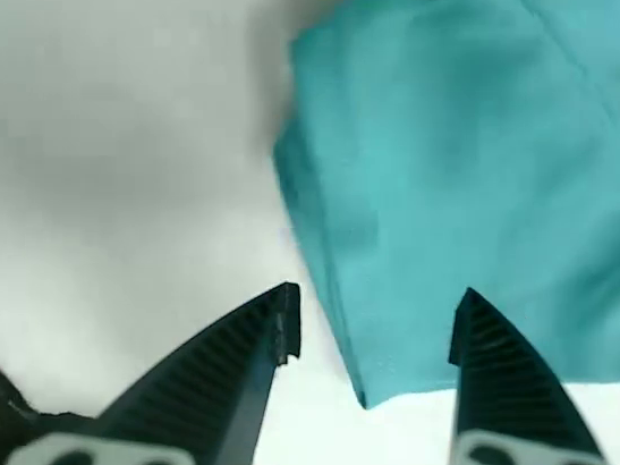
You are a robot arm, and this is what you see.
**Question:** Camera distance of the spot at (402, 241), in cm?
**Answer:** Roughly 15 cm.

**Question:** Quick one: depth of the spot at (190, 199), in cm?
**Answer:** Roughly 15 cm.

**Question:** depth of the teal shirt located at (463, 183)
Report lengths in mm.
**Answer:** Roughly 140 mm.

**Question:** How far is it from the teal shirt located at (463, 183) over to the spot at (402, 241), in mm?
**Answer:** Roughly 24 mm.

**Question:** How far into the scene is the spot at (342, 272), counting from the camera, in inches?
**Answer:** Roughly 6 in.

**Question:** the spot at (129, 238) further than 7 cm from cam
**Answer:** Yes.

